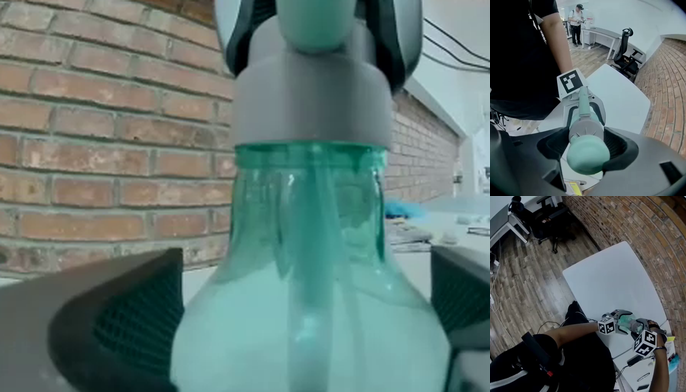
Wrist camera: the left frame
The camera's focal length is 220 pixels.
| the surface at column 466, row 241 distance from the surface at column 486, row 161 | 4822 millimetres. |
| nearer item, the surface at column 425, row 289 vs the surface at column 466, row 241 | The surface at column 425, row 289. |
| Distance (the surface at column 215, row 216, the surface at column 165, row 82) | 293 millimetres. |
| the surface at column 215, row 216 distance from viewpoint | 488 millimetres. |
